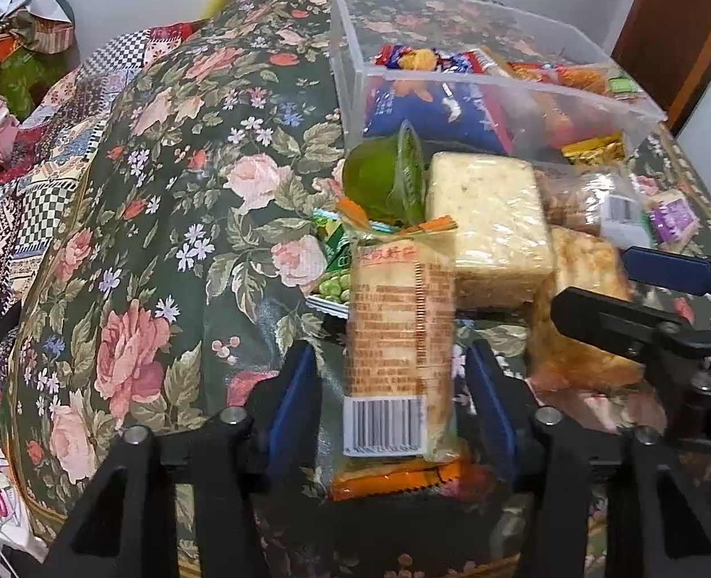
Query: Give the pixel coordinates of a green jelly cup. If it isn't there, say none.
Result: column 381, row 175
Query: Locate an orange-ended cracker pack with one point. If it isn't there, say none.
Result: column 398, row 352
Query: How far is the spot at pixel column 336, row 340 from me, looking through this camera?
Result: 14.8 cm
